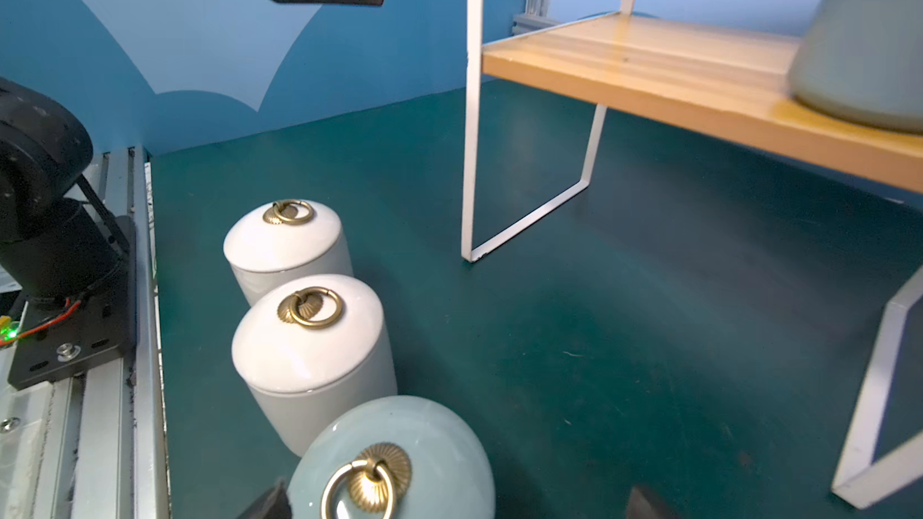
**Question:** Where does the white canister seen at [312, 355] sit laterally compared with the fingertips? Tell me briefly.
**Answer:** Should be 6.6 cm left.

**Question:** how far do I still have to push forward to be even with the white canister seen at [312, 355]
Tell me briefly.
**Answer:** The white canister seen at [312, 355]: 8.5 cm.

